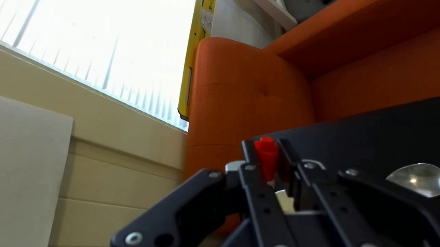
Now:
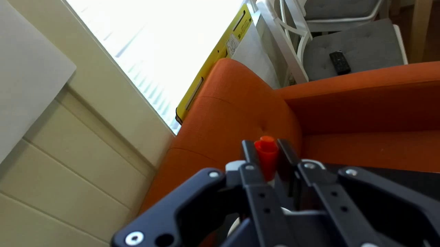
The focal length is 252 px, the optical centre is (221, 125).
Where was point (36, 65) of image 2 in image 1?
[39, 133]
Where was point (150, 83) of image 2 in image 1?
[144, 94]
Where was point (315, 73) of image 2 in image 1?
[301, 9]
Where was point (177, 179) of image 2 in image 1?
hidden
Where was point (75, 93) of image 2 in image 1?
[83, 140]
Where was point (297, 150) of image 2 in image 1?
[306, 99]
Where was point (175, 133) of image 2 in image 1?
[186, 131]
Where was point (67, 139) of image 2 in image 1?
[95, 181]
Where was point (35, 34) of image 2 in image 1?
[24, 108]
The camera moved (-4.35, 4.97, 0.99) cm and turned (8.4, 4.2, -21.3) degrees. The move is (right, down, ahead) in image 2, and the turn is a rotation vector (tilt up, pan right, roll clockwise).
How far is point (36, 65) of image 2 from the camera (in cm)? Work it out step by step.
Match in image 1: (39, 133)
Lens distortion: small
With the camera's turn undone = (39, 133) rotated by (-8.4, -4.2, 21.3) degrees = (14, 97)
Shift in y = 97 - 65 = 32 px
Pixels from centre = 97 - 125 = -28 px
Depth = (focal length · move down - pixels from centre · move ahead) / shift = (252 · 4.97 - (-28) · 0.99) / 32 = (1252.44 - (-27.72)) / 32 = 1280.16 / 32 = 40.0 cm
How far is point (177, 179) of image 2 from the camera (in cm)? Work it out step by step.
Match in image 1: hidden, so can't triangulate
Depth by eye ≈ 57.0 cm
